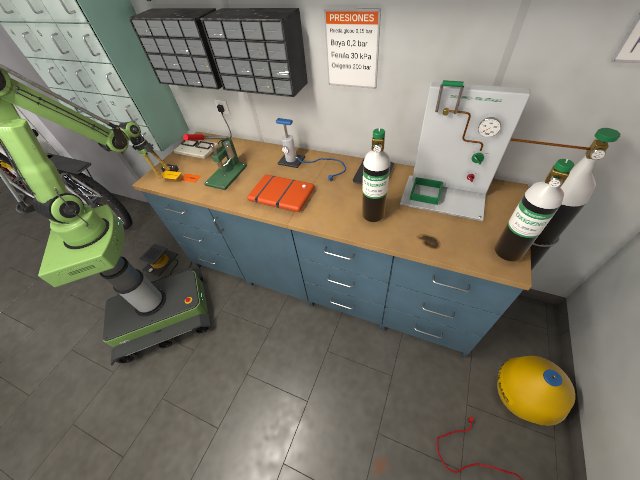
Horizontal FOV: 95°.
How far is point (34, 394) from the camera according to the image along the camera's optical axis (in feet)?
6.03

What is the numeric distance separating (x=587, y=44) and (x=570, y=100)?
0.613 feet

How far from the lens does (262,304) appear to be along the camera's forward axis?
2.11m

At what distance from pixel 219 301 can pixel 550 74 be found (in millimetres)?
2184

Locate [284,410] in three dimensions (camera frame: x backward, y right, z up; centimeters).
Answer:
(-166.1, -20.0, -96.2)

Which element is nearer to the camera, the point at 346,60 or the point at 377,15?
the point at 377,15

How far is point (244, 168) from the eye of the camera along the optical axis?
5.509ft

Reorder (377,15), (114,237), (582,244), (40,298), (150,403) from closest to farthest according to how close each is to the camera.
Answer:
(377,15)
(114,237)
(582,244)
(150,403)
(40,298)

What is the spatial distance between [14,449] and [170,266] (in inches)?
51.82

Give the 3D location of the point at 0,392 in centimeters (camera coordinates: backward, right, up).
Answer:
(-186.5, -202.4, -96.6)

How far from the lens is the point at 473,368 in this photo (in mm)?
1716

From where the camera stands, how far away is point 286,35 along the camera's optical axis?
3.915 ft

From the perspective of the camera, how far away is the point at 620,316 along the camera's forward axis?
1352 millimetres

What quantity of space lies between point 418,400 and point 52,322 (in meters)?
2.58

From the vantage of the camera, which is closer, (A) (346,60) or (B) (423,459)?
(A) (346,60)

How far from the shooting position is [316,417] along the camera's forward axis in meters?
1.62

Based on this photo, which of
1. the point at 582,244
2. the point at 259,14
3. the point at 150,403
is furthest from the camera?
the point at 150,403

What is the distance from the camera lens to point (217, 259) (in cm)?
204.7

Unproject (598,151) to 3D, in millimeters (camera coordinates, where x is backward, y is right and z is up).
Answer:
(-1064, 1007, 320)

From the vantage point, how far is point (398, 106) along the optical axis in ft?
4.51

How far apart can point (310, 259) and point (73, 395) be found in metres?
1.72

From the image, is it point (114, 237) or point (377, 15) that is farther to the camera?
point (114, 237)

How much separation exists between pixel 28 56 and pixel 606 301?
3400 millimetres
